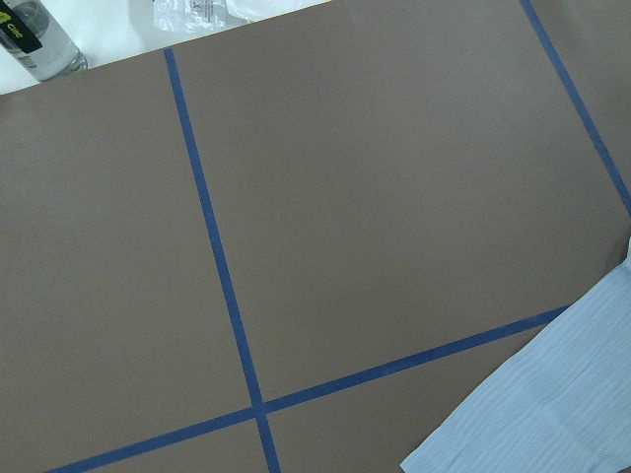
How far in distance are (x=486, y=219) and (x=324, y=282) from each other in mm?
171

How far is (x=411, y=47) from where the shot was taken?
50.3 cm

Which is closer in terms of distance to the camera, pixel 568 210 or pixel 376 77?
pixel 568 210

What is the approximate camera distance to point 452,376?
0.415 m

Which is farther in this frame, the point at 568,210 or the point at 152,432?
the point at 568,210

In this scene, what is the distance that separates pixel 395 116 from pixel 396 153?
0.042 meters

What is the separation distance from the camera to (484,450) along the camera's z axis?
0.397 meters

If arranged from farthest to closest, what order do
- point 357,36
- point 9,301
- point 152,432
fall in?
point 357,36
point 9,301
point 152,432

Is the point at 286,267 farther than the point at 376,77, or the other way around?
the point at 376,77

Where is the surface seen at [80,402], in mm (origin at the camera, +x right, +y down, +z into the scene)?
(-217, 150, 421)

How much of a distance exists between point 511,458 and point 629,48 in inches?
17.47

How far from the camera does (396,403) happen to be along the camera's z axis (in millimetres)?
411

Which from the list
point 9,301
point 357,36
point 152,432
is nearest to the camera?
point 152,432

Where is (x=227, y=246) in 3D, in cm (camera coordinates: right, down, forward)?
(-8.8, 0.7, 45.3)

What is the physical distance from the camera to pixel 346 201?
18.14 inches

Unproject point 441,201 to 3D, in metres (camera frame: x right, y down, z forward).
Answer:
(0.125, -0.038, 0.457)

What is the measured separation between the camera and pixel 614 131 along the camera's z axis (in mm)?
470

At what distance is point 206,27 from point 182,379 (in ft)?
1.440

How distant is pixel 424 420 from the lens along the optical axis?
40.7 cm

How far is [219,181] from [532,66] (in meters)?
0.356

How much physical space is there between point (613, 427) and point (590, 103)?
1.043 ft

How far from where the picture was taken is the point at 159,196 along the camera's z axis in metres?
0.469

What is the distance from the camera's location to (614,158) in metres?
0.462
